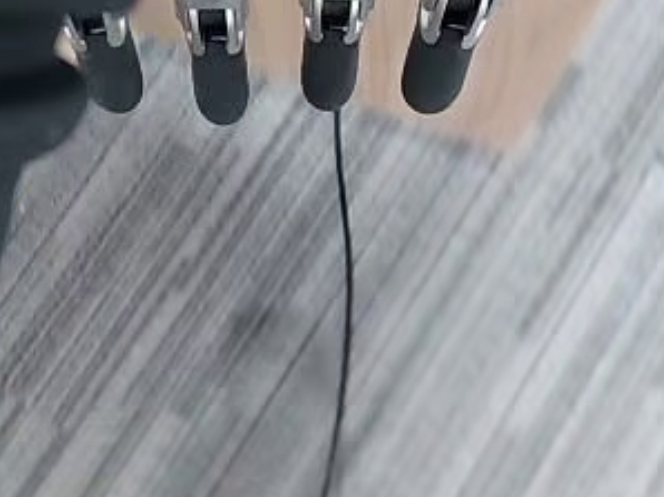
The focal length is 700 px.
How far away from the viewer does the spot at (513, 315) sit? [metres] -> Depth: 0.633 metres.
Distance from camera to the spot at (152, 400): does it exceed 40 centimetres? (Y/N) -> Y
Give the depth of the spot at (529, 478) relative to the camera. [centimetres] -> Maybe 60.8 centimetres.
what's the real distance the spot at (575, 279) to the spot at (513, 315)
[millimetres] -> Roughly 60 millimetres in a straight line.
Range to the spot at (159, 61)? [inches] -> About 25.5 inches.
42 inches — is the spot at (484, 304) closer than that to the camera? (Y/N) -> Y
